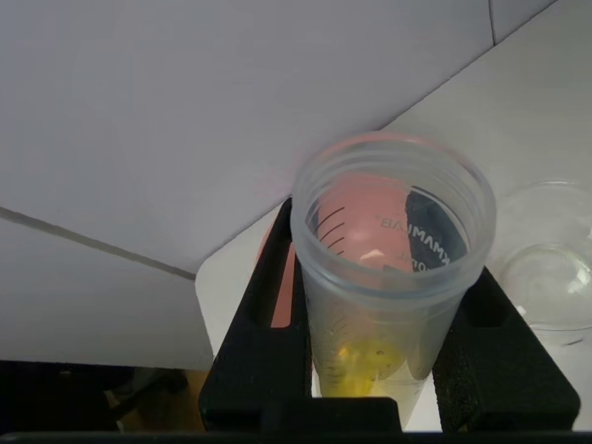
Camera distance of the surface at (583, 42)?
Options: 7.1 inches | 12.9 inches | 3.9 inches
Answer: 12.9 inches
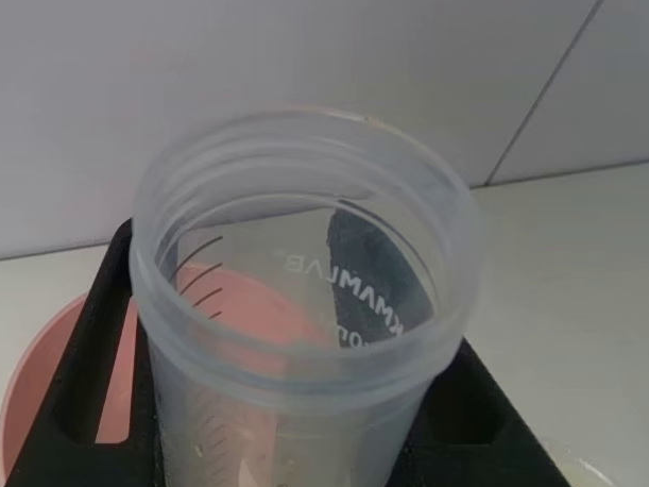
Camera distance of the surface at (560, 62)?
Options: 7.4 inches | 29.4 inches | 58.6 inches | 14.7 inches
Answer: 14.7 inches
